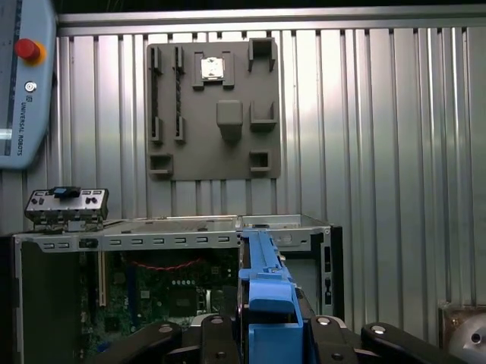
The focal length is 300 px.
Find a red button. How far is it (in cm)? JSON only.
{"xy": [26, 48], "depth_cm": 42.6}
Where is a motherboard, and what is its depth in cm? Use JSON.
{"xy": [175, 286], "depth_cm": 45.9}
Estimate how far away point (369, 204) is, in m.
0.48
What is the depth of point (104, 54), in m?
0.48
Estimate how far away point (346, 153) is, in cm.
48.3
